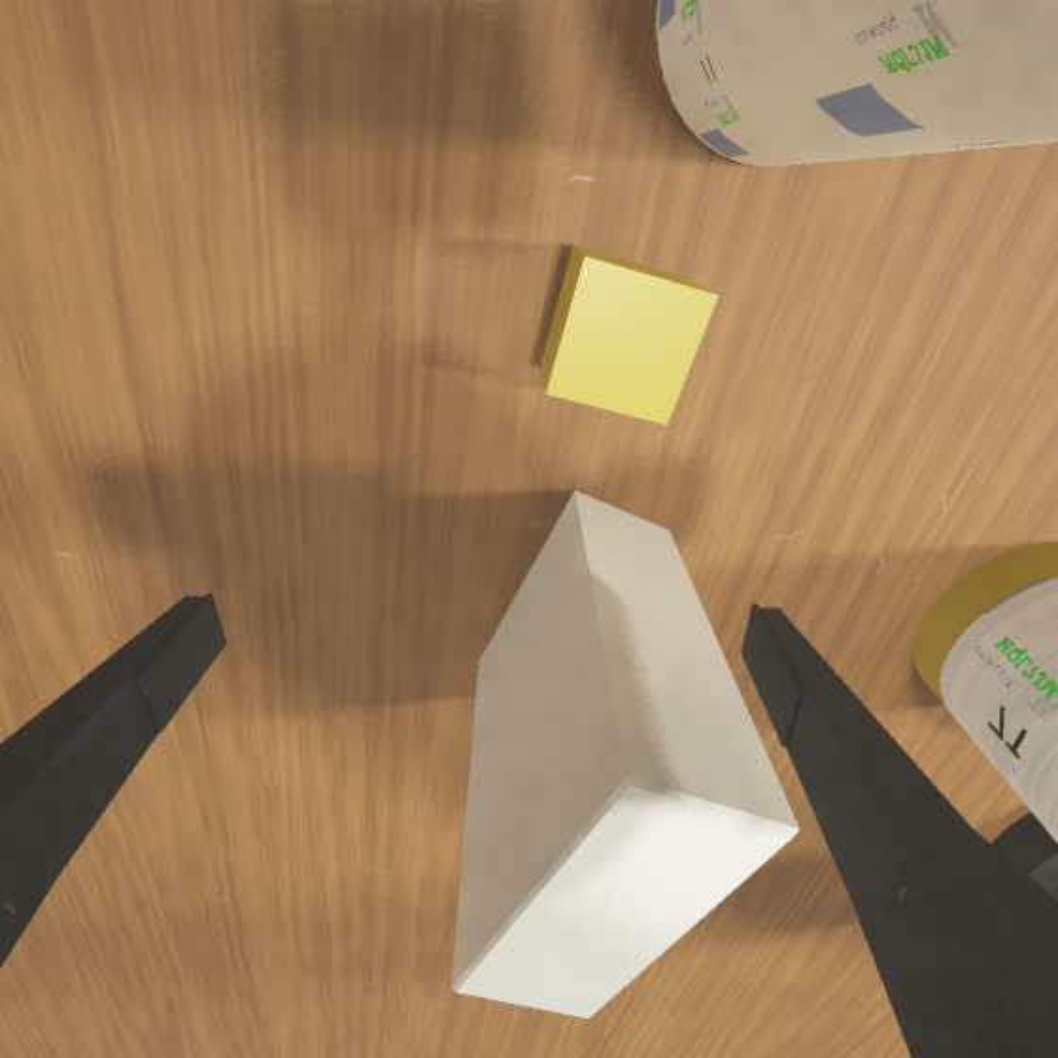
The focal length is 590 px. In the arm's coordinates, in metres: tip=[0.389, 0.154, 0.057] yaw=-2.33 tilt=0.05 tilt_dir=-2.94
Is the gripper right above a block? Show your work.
Block: at (624, 335)
Going straight down, the gripper lands at: (494, 476)
Offset right in the image ≈ 0.029 m
Offset up in the image ≈ 0.045 m
Image right, in the arm's axes = (cos(yaw), sin(yaw)) = (cos(-2.33), sin(-2.33)) = (-0.688, -0.725)
Image up, in the arm's axes = (-sin(yaw), cos(yaw)) = (0.725, -0.688)
Move = offset right × image right + offset up × image up = 0.029 × (-0.688, -0.725) + 0.045 × (0.725, -0.688) = (0.013, -0.052) m
New position = tip + move = (0.389, 0.154) + (0.013, -0.052) = (0.402, 0.102) m
Length of the move = √(0.013² + (-0.052)²) = 0.054 m
Lined up (within 0.02 m)? 0.054 ≥ 0.02, so no
